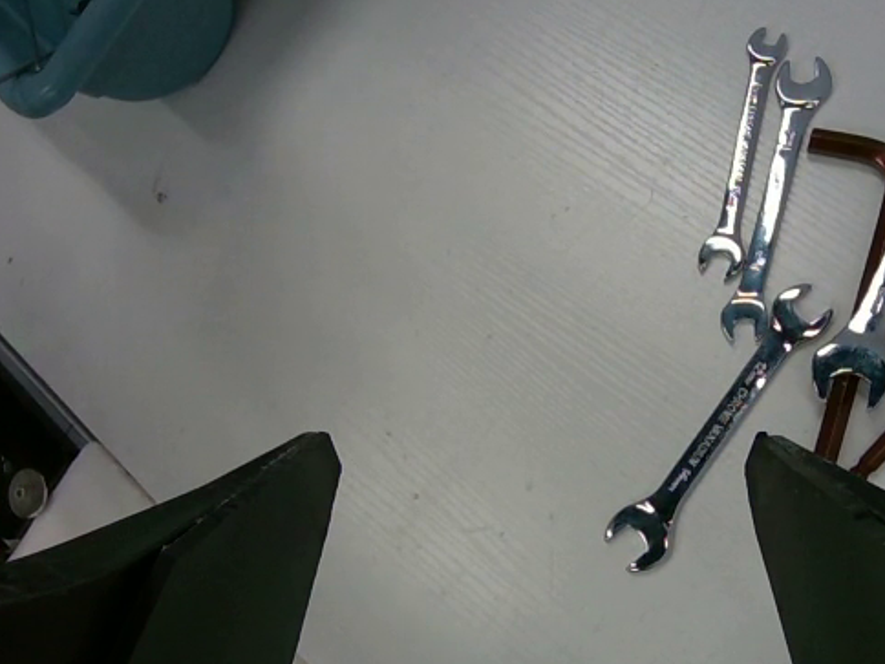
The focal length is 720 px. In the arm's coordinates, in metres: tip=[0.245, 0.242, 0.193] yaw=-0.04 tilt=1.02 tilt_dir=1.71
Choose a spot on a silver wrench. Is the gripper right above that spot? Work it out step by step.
Silver wrench: pixel (650, 516)
Spot straight below the gripper: (658, 451)
Gap right in the image ≈ -0.004 m
Gap up in the image ≈ -0.029 m
Image right, in the arm's axes = (cos(yaw), sin(yaw)) = (cos(-0.04), sin(-0.04)) = (0.999, -0.040)
Image up, in the arm's axes = (-sin(yaw), cos(yaw)) = (0.040, 0.999)
Move = gap right × image right + gap up × image up = -0.004 × (0.999, -0.040) + (-0.029) × (0.040, 0.999) = (-0.005, -0.029) m
New position = tip + move = (0.245, 0.242) + (-0.005, -0.029) = (0.240, 0.213) m
Distance to move = √((-0.005)² + (-0.029)²) = 0.029 m
Lined up (within 0.02 m)? 0.029 ≥ 0.02, so no
